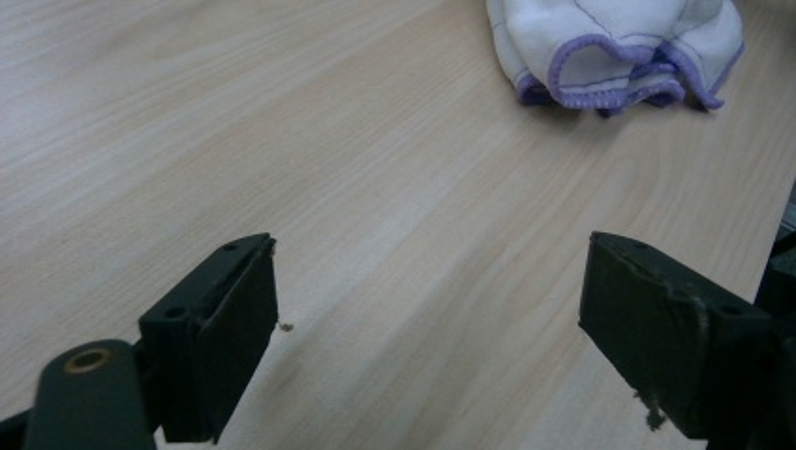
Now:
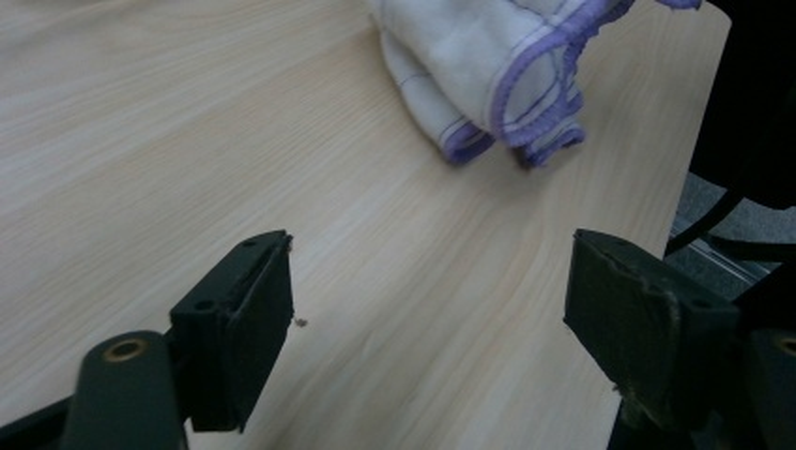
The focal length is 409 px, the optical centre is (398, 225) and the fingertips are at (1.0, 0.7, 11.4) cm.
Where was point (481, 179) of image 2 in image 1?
[585, 132]
